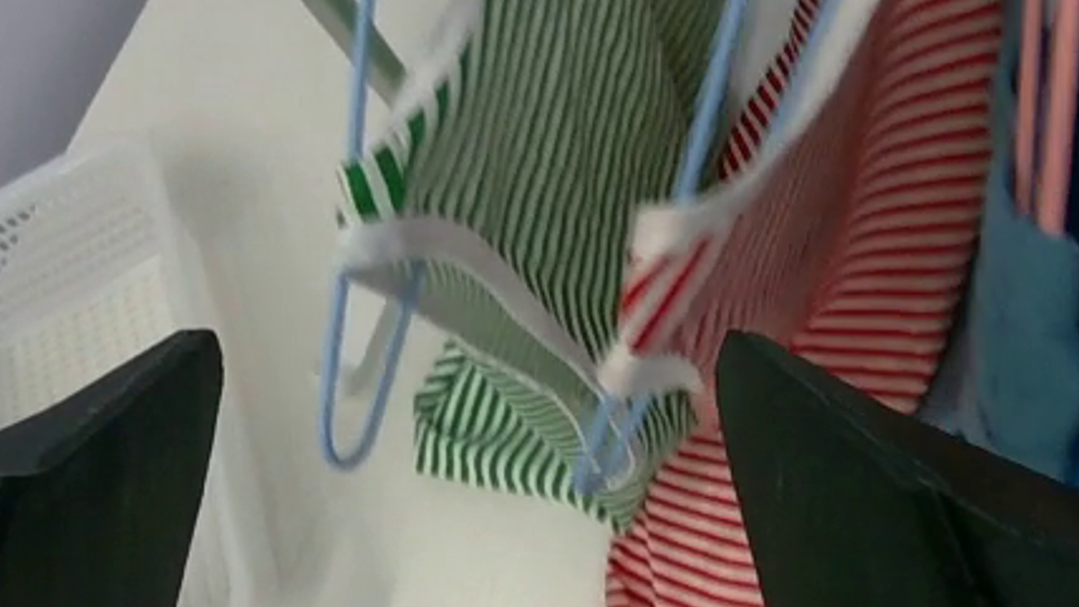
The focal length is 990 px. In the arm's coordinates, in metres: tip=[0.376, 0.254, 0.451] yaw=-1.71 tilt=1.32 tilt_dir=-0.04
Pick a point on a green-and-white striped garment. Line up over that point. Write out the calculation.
Green-and-white striped garment: pixel (543, 124)
Where the gripper would land: (761, 587)
Offset right in the image: about -0.031 m
Offset up in the image: about 0.134 m
Image right, in the arm's axes = (cos(yaw), sin(yaw)) = (cos(-1.71), sin(-1.71)) = (-0.139, -0.990)
Image up, in the arm's axes = (-sin(yaw), cos(yaw)) = (0.990, -0.139)
Move = offset right * image right + offset up * image up = -0.031 * (-0.139, -0.990) + 0.134 * (0.990, -0.139) = (0.137, 0.012) m
Target = tip + move = (0.376, 0.254) + (0.137, 0.012) = (0.513, 0.266) m
Length of the move = sqrt(0.137^2 + 0.012^2) = 0.138 m
Lined up before moving (within 0.02 m)? 0.138 >= 0.02, so no
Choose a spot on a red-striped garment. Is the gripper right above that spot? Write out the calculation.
Red-striped garment: pixel (845, 263)
Where the gripper would land: (761, 587)
Offset right in the image: about 0.064 m
Offset up in the image: about 0.118 m
Image right, in the arm's axes = (cos(yaw), sin(yaw)) = (cos(-1.71), sin(-1.71)) = (-0.139, -0.990)
Image up, in the arm's axes = (-sin(yaw), cos(yaw)) = (0.990, -0.139)
Move = offset right * image right + offset up * image up = 0.064 * (-0.139, -0.990) + 0.118 * (0.990, -0.139) = (0.108, -0.080) m
Target = tip + move = (0.376, 0.254) + (0.108, -0.080) = (0.484, 0.174) m
Length of the move = sqrt(0.108^2 + (-0.080)^2) = 0.134 m
Lined up (within 0.02 m)? 0.134 >= 0.02, so no
